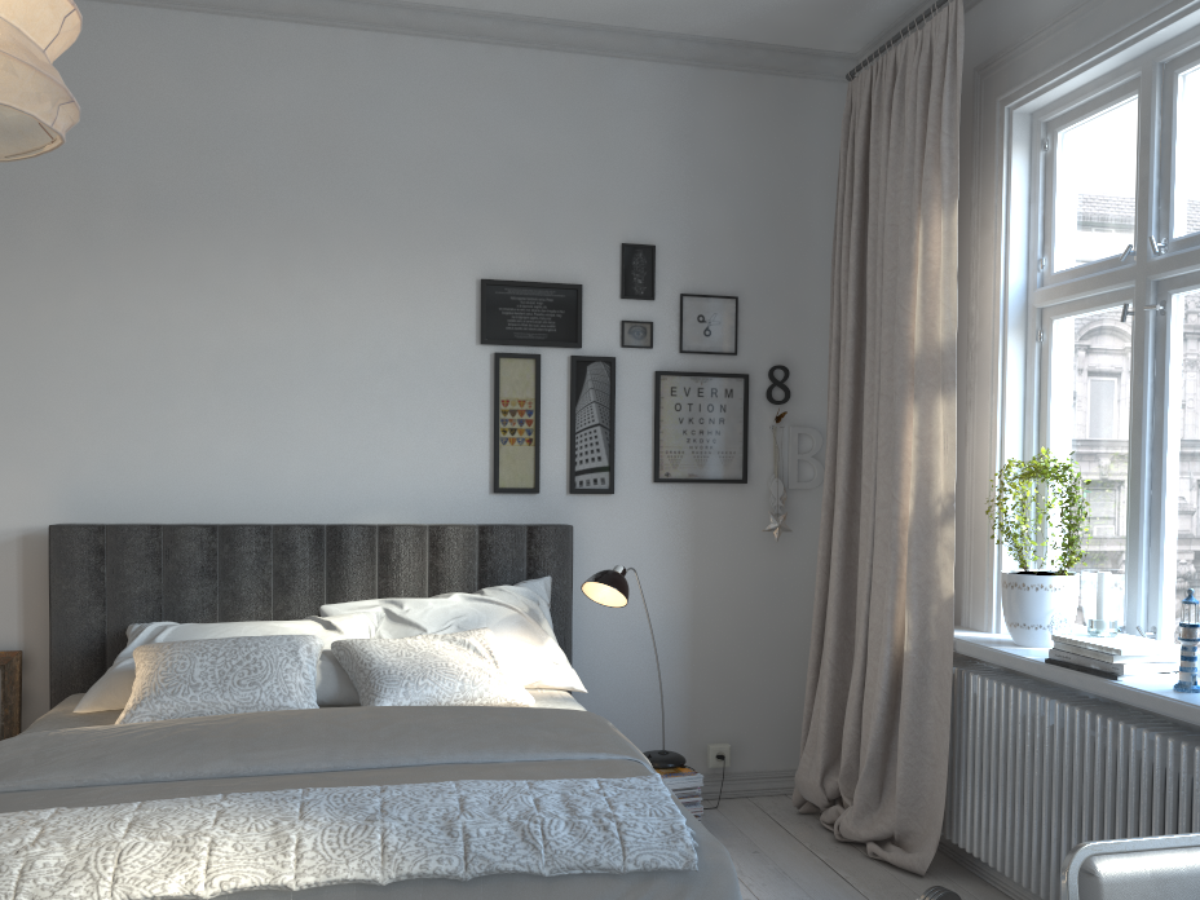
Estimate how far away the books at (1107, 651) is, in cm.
290.1
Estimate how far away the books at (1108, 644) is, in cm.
289.6
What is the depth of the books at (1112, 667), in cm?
291.2
